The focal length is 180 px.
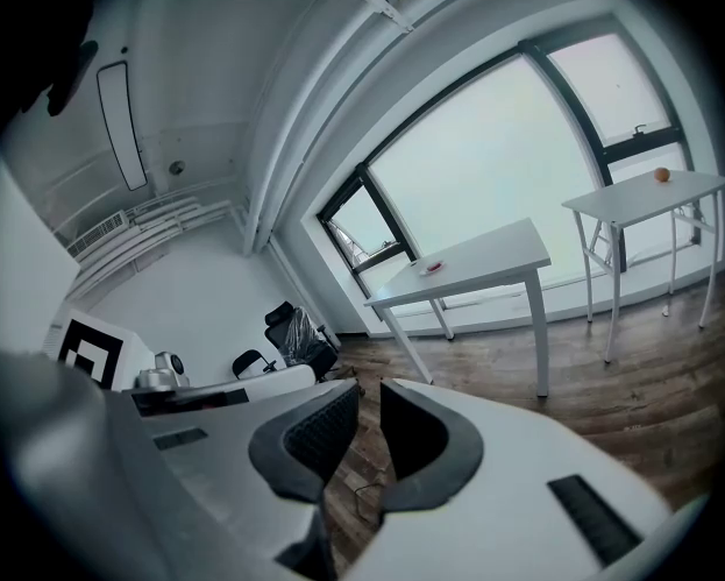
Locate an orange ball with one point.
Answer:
(662, 175)

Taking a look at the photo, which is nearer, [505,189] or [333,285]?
[505,189]

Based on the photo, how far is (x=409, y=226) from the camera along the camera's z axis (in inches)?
61.89

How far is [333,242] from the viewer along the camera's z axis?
2221 mm

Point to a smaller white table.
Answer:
(645, 196)

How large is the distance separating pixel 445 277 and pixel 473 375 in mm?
789

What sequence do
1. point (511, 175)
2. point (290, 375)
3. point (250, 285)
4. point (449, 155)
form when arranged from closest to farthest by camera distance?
point (290, 375) → point (511, 175) → point (449, 155) → point (250, 285)

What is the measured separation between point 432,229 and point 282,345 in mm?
1853

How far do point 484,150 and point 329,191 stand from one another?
146.0 centimetres

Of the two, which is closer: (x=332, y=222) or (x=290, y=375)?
(x=290, y=375)

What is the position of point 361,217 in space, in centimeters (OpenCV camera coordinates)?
(-1.6, -86.7, 198.0)

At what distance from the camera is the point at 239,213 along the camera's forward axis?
222.3cm

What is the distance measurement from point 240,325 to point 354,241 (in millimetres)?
2029

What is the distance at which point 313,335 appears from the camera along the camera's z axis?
174.9 cm

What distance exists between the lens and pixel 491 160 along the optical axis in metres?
0.869

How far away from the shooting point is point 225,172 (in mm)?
1947

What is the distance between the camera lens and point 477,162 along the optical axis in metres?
0.937

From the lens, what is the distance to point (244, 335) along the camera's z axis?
2.225m

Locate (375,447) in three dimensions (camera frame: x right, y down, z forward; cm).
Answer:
(7.6, 99.2, 88.7)
